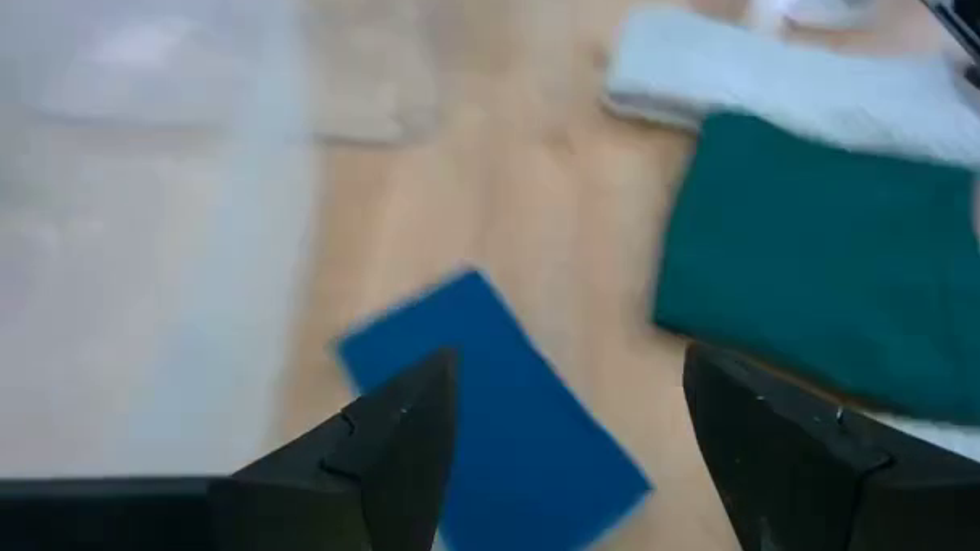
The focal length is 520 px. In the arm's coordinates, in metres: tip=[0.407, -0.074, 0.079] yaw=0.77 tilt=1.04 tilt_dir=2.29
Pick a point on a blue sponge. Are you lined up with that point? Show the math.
Blue sponge: at (490, 410)
Spot straight below the gripper: (530, 490)
Gap right in the picture: about -0.015 m
Gap up in the picture: about 0.028 m
Picture right, in the arm's axes = (cos(yaw), sin(yaw)) = (cos(0.77), sin(0.77)) = (0.718, 0.696)
Picture up, in the arm's axes = (-sin(yaw), cos(yaw)) = (-0.696, 0.718)
Move = gap right * picture right + gap up * picture up = -0.015 * (0.718, 0.696) + 0.028 * (-0.696, 0.718) = (-0.030, 0.010) m
Goal = tip + move = (0.407, -0.074) + (-0.030, 0.010) = (0.377, -0.064) m
Distance to move = sqrt((-0.030)^2 + 0.010^2) = 0.032 m
Lined up (within 0.02 m)? 0.032 >= 0.02, so no
